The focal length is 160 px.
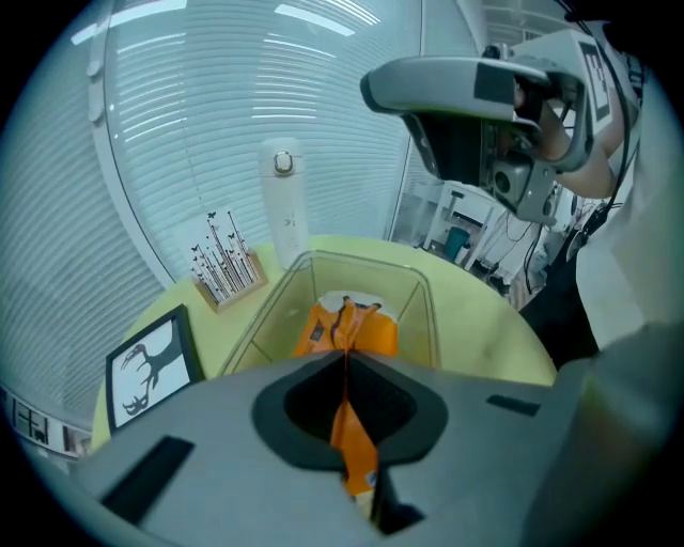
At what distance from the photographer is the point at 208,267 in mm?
187

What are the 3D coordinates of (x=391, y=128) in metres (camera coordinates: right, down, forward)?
(0.218, -0.657, 0.574)

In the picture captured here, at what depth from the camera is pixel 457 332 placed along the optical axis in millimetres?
213

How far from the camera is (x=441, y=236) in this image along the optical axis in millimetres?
1869

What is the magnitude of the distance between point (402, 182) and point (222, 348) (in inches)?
42.89

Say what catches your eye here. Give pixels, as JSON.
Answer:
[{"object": "box", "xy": [430, 311]}, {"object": "orange pack", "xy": [370, 331]}]

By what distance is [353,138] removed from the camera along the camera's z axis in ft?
1.603

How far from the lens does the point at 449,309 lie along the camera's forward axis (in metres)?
0.245

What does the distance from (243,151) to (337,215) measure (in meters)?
0.429

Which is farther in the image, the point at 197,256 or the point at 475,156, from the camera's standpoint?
the point at 197,256

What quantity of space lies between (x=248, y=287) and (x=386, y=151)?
2.630 ft

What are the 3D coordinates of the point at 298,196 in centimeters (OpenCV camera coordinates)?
(-6.1, -10.4, 20.3)

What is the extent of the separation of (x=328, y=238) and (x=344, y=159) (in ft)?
1.179

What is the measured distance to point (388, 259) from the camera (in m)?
0.340

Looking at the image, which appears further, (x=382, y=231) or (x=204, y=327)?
(x=382, y=231)

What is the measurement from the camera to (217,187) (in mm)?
303

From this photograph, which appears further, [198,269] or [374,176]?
[374,176]

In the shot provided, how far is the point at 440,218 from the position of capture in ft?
6.114
